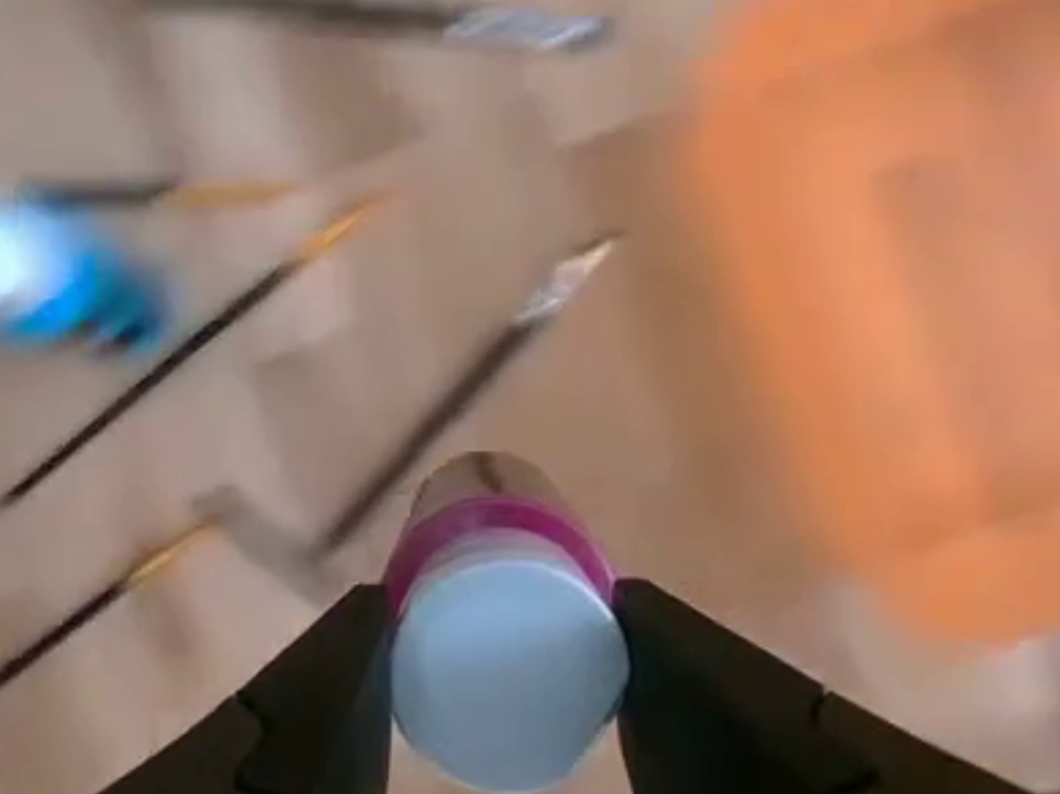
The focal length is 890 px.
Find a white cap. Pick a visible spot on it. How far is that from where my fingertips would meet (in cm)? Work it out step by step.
Where the fingertips would meet: at (514, 614), depth ≈ 10.9 cm
White cap: at (509, 648), depth ≈ 9.6 cm
Ahead = object depth − fingertip depth = 9.6 − 10.9 = -1.3 cm
Right of the fingertips ≈ -0.2 cm
Down from the fingertips ≈ 0.2 cm
Straight-line distance = √(ahead² + right² + down²) = √((-1.3)² + (-0.2)² + 0.2²) = 1.3 cm
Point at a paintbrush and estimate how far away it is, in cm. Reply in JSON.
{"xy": [346, 221], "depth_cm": 29.5}
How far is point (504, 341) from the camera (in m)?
0.297
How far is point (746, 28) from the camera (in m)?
0.294
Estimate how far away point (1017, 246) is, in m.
0.297
